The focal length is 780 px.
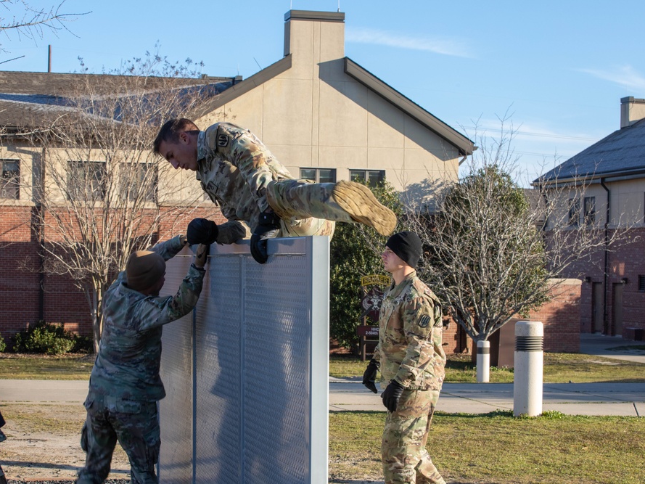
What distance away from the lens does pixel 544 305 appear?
27310 millimetres

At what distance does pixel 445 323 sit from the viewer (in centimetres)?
2531

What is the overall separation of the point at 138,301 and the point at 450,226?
16037mm

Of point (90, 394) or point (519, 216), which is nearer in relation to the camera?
point (90, 394)

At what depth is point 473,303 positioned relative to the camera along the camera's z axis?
20399 millimetres

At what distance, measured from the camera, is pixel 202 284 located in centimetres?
481

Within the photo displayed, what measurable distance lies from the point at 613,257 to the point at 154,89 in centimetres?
2291

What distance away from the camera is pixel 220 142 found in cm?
460

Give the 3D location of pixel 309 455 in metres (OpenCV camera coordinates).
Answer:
(-0.06, 0.91, 3.34)

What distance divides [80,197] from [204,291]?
16.8 m

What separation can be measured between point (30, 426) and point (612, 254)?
30.5 meters

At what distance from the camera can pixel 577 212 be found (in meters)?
23.1

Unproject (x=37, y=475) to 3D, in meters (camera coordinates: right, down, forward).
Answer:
(-2.62, 2.15, 7.13)

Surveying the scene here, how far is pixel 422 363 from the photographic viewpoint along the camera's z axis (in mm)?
5498

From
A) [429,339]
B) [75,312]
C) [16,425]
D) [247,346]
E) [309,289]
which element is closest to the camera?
[309,289]

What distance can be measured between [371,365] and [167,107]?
15911 millimetres

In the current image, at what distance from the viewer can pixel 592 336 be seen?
36.0 metres

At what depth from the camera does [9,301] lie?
2359cm

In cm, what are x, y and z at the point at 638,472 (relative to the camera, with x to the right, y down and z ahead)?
(300, 219, 744)

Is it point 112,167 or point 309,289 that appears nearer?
point 309,289

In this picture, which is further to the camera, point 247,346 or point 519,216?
point 519,216

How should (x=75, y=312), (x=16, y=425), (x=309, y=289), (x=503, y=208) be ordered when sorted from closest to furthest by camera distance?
(x=309, y=289)
(x=16, y=425)
(x=503, y=208)
(x=75, y=312)

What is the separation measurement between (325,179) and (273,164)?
71.7 ft
